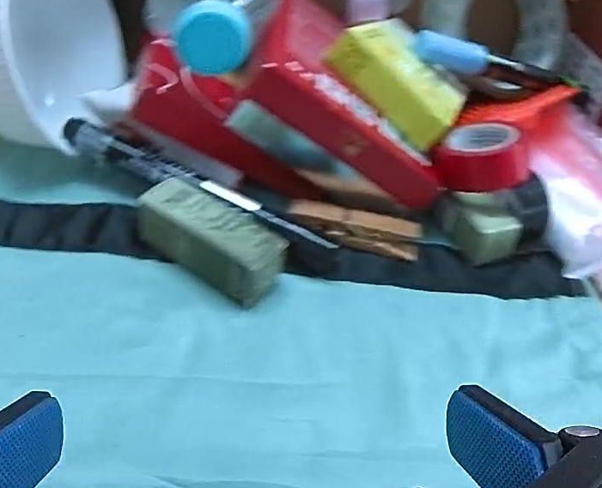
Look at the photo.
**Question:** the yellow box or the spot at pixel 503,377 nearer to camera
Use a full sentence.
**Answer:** Of the yellow box and the spot at pixel 503,377, the shallower in depth is the spot at pixel 503,377.

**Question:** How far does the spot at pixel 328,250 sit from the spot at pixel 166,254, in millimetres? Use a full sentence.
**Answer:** From the spot at pixel 166,254 to the spot at pixel 328,250 it is 68 millimeters.

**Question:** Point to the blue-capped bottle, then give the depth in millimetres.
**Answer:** 210,4, 251 millimeters

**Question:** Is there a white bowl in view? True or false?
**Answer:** True

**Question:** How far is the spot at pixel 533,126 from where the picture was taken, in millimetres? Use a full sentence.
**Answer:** The spot at pixel 533,126 lies at roughly 325 millimeters from the camera.

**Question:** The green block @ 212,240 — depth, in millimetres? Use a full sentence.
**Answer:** The green block @ 212,240 is at a depth of 248 millimeters.

